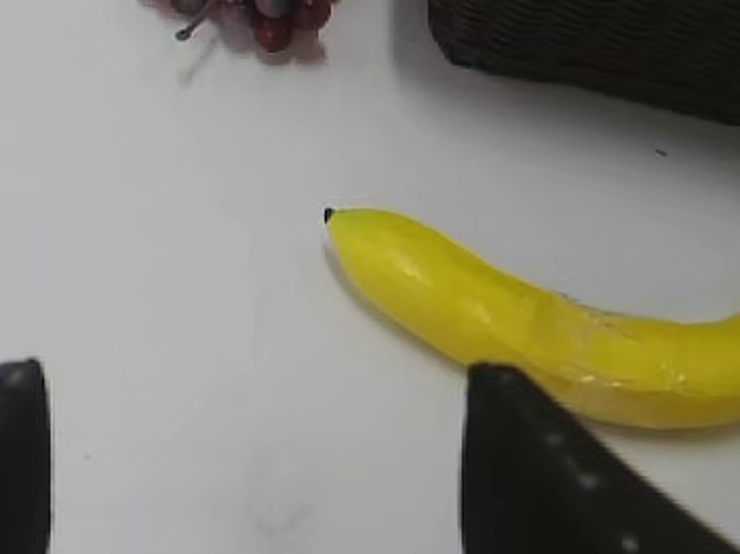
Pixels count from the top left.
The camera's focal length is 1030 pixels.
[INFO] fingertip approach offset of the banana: 0.21 metres
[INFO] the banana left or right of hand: right
